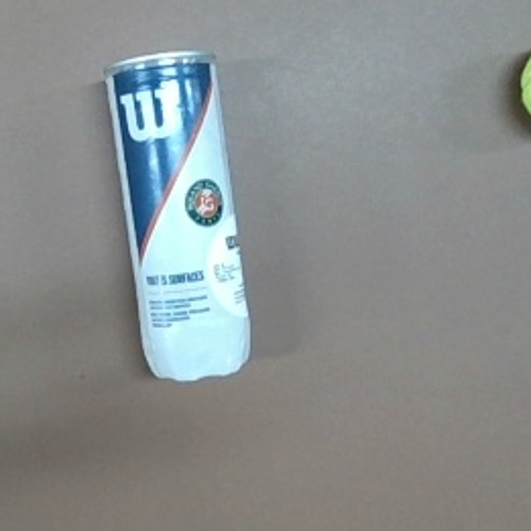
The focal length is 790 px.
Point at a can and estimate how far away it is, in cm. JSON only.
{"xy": [169, 143], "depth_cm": 50.4}
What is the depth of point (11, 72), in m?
0.557
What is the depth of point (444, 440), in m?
0.602
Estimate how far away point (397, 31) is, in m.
0.555
